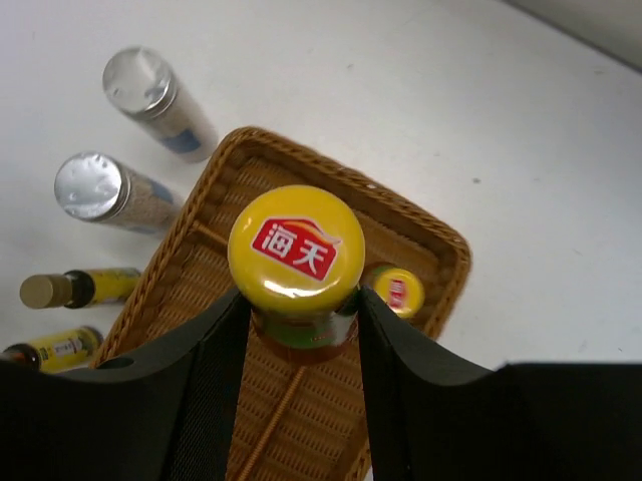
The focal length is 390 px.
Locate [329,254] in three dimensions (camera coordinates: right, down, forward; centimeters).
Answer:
(0.2, 0.2, 11.4)

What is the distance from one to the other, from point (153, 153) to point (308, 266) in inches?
17.01

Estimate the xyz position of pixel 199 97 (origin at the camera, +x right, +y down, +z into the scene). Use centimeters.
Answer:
(-15.0, -18.3, 48.1)

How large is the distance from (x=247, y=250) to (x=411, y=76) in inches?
17.44

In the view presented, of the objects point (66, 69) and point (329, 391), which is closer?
point (329, 391)

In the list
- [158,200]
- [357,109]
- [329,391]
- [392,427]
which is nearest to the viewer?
[392,427]

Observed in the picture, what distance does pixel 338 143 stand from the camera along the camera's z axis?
474mm

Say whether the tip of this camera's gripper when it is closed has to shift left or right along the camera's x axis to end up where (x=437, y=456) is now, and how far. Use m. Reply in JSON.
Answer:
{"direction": "right", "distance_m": 0.024}

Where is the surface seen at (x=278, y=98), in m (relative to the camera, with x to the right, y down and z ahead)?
(-0.053, -0.181, 0.480)

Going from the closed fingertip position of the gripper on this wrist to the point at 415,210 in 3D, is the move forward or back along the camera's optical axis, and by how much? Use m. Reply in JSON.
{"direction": "forward", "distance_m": 0.258}

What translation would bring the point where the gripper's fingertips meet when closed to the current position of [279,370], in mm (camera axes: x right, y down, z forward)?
(-42, 125, 298)

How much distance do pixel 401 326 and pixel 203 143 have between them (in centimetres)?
39.5

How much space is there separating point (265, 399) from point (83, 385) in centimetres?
43.3

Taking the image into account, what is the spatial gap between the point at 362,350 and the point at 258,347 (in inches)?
13.62

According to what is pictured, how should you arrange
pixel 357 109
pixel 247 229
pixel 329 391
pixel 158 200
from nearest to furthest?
pixel 247 229
pixel 158 200
pixel 329 391
pixel 357 109

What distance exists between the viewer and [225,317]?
106mm

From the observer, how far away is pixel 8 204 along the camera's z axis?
0.474m

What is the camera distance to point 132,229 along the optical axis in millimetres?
391

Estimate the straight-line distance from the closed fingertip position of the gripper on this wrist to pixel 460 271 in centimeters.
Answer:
29.2

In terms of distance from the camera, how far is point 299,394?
44.5 cm

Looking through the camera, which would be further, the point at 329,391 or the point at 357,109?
the point at 357,109

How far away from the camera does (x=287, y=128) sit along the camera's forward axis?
1.564 ft

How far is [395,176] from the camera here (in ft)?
1.543

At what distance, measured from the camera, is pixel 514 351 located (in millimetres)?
452

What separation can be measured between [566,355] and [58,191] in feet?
1.793

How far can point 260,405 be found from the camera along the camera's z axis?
44.4cm

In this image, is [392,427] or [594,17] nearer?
[392,427]
